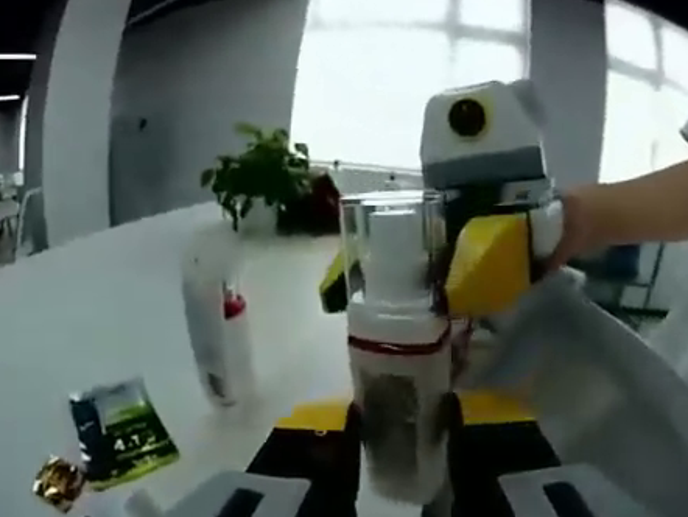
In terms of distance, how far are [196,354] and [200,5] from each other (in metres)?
3.494

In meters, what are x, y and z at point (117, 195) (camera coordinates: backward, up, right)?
(-3.022, 0.647, -2.584)

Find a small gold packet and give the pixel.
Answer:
(56, 483)

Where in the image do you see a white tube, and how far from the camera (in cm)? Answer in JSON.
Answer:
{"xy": [220, 330], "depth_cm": 29.7}

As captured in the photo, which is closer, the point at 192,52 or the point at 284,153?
the point at 284,153

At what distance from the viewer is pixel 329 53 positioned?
225.9cm

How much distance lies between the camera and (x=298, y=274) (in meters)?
0.756

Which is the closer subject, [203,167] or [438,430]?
[438,430]

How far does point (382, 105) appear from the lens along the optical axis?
228.8 cm

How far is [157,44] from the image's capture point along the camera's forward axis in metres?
2.491

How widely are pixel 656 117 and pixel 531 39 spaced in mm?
1260

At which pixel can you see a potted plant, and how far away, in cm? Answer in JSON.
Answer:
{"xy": [263, 172], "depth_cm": 97.8}

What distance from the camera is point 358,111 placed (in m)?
2.349

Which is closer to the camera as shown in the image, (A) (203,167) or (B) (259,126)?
(B) (259,126)

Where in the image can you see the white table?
(80, 321)

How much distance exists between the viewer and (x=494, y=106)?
0.163 metres

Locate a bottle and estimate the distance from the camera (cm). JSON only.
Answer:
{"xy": [400, 368], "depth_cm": 9.1}

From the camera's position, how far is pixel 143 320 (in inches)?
19.96

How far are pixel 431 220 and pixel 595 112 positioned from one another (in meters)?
2.709

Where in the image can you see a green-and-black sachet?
(125, 433)

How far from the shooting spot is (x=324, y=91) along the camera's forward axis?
2366mm

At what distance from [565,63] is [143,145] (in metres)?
3.869

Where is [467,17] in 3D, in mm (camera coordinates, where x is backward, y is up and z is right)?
(-1874, 1822, 858)
